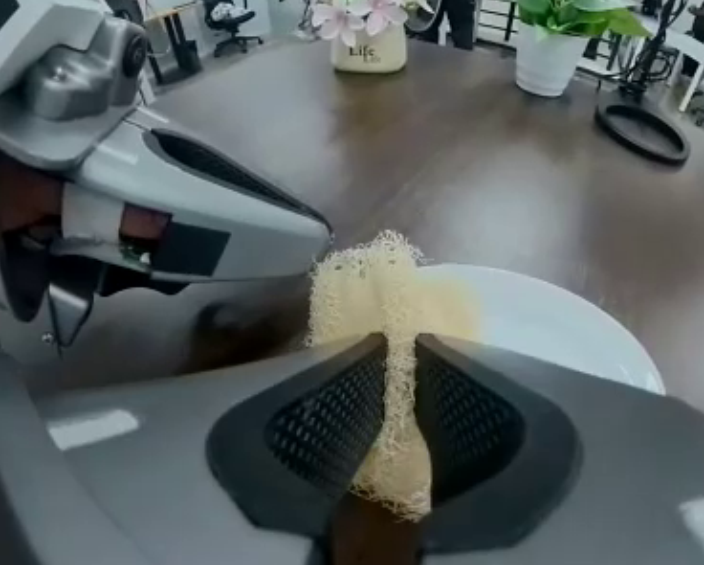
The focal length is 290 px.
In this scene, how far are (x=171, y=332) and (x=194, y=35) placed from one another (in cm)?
440.0

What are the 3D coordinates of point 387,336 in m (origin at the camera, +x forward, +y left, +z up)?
(0.112, -0.013, -0.020)

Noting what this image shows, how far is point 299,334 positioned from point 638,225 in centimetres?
27.0

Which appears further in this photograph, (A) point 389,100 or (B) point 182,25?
(B) point 182,25

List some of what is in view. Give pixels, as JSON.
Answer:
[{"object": "yellow mesh sponge", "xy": [368, 299]}]

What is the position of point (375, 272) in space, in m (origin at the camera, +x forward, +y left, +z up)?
(0.121, -0.010, 0.004)

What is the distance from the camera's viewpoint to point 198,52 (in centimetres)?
288.0

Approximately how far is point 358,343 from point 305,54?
55.1cm

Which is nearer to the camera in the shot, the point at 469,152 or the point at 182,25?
the point at 469,152

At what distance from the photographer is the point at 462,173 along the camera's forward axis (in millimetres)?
220

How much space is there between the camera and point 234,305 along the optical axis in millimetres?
180

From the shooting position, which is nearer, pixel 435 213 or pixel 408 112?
pixel 435 213

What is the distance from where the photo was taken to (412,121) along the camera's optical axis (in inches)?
10.71

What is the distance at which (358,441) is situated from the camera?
10.3 centimetres

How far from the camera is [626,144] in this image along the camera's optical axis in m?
0.218

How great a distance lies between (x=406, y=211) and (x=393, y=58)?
30.3cm

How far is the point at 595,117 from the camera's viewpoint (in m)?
0.252

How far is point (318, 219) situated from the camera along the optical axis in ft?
0.423
